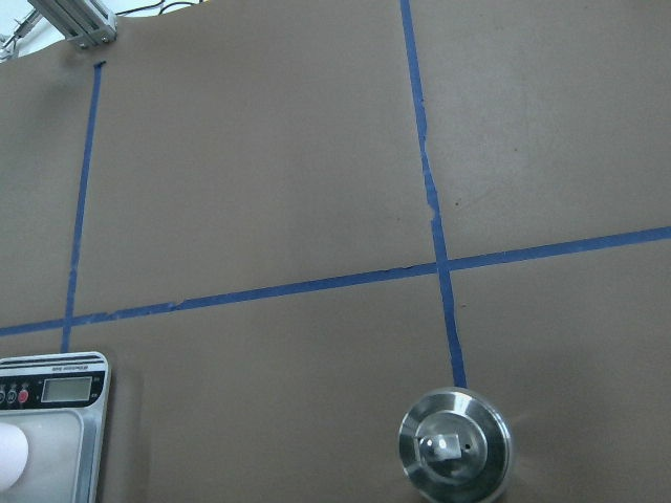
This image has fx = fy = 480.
Depth estimate for the spot at pixel <347, 103>, please. Give it in inches.
Answer: Depth: 20.2 inches.
Depth estimate for the spot at pixel <342, 218>, please. Give it in inches.
Answer: Depth: 18.5 inches.
Depth estimate for the spot at pixel <531, 403>, please. Give it in inches.
Answer: Depth: 14.8 inches.
Depth estimate for the spot at pixel <431, 373>, please. Give it in inches.
Answer: Depth: 15.8 inches.
Depth estimate for the spot at pixel <634, 421>, please. Give it in inches.
Answer: Depth: 13.9 inches.
Depth estimate for the spot at pixel <146, 367>, please. Give it in inches.
Answer: Depth: 18.6 inches.
